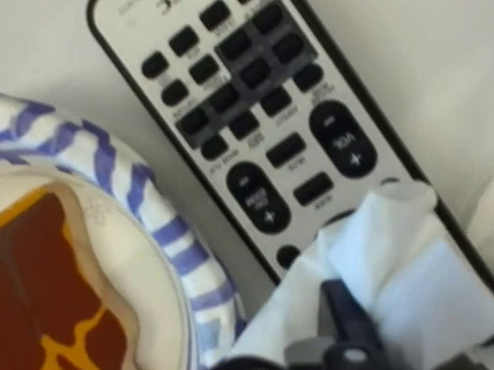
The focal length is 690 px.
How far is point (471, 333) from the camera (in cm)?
13.6
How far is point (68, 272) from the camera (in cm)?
21.5
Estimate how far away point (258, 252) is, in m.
0.20
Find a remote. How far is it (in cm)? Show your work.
Location: (212, 37)
Endpoints: (168, 135), (322, 28)
Size in the image = √((322 − 168)² + (135 − 28)²) = 188 px
Real size ≈ 5.0 cm
Depth = focal length × real size ÷ size in the image = 690 × 5.0 ÷ 188 = 18.4 cm
